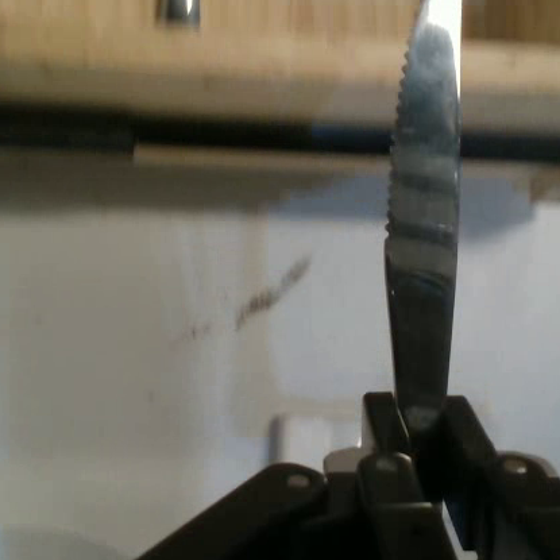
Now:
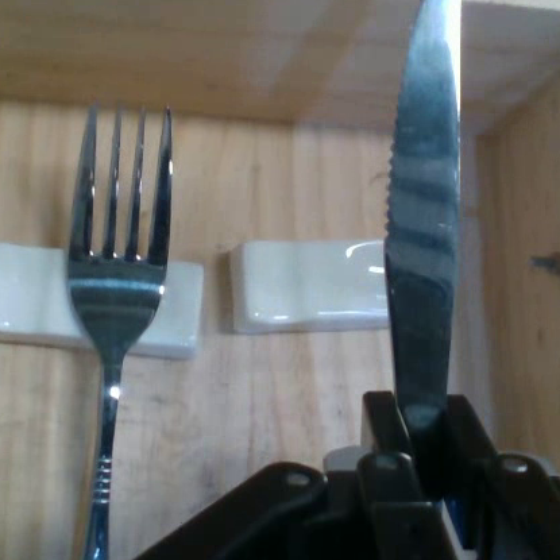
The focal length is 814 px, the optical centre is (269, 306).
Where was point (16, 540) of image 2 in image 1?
out of view
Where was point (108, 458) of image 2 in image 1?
out of view
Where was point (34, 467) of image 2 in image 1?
out of view
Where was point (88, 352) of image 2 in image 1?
out of view
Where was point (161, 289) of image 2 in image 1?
out of view
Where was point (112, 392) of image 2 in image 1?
out of view
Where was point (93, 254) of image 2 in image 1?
out of view
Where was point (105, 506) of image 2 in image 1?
out of view
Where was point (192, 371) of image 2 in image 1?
out of view
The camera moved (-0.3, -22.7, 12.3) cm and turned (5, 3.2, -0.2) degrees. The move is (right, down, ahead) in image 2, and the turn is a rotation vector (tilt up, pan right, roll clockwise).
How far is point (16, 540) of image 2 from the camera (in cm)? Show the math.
Same point in image 1: out of view, so can't triangulate
Depth by eye ~ 26.5 cm
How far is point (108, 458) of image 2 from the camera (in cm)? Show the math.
Same point in image 1: out of view, so can't triangulate
Depth by eye ~ 26.8 cm
